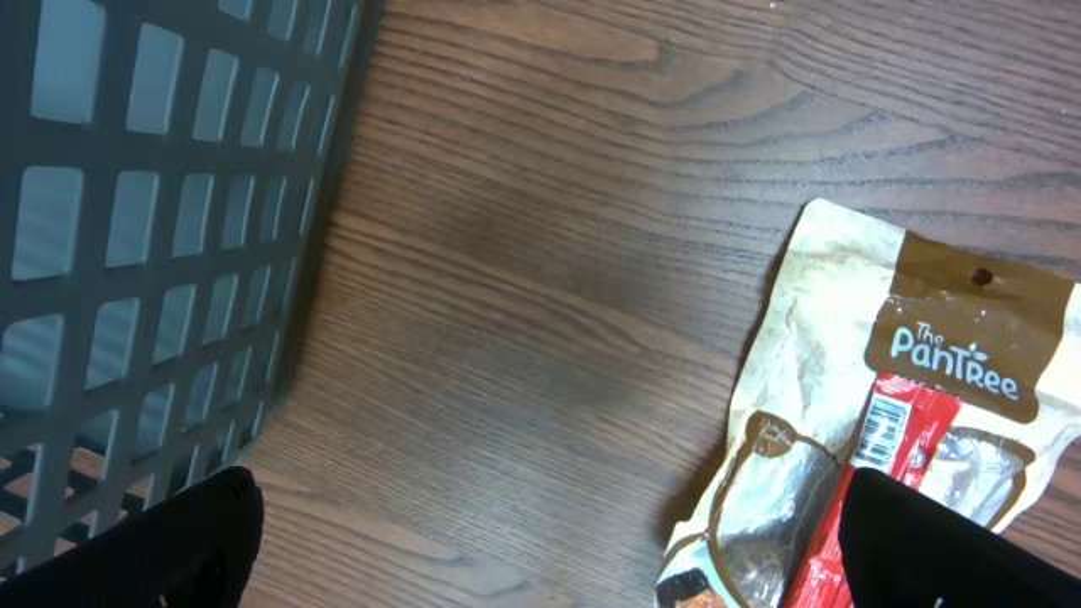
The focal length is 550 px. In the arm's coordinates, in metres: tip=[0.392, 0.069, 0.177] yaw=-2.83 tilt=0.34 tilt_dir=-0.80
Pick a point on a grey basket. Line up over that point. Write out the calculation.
Grey basket: pixel (174, 98)
Where the gripper would land: (597, 320)
Offset right in the picture ≈ -0.101 m
Offset up in the picture ≈ 0.078 m
Picture right, in the arm's axes = (cos(yaw), sin(yaw)) = (cos(-2.83), sin(-2.83)) = (-0.952, -0.307)
Picture up, in the arm's axes = (-sin(yaw), cos(yaw)) = (0.307, -0.952)
Move = offset right · picture right + offset up · picture up = -0.101 · (-0.952, -0.307) + 0.078 · (0.307, -0.952) = (0.120, -0.043) m
Goal = tip + move = (0.392, 0.069) + (0.120, -0.043) = (0.512, 0.026) m
Distance to move = √(0.120² + (-0.043)²) = 0.127 m
Lined up to begin with (within 0.02 m)? 0.127 ≥ 0.02, so no
